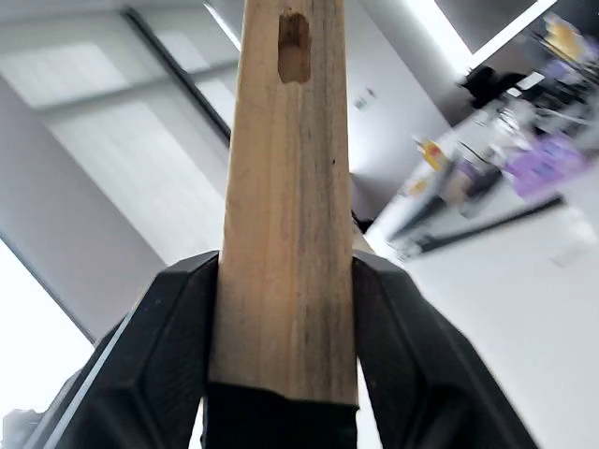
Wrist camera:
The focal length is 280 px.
(1) How far does the spot at pixel [338, 294] lie from the point of view of this shot in inches? Roughly is fine. Use a full sentence.
Solution: Along the camera's viewing axis, the spot at pixel [338, 294] is 3 inches out.
(2) Compute the norm of the vector from the spot at pixel [251, 311] to the spot at pixel [510, 273]. Report lengths in inches. Roughly is fine. Use a full sentence.
Solution: The estimated distance from the spot at pixel [510, 273] to the spot at pixel [251, 311] is 19 inches.
(3) Find the depth of the spot at pixel [510, 273]. Report lengths in inches. Roughly is fine. Use a full sentence.
Solution: Along the camera's viewing axis, the spot at pixel [510, 273] is 17 inches out.
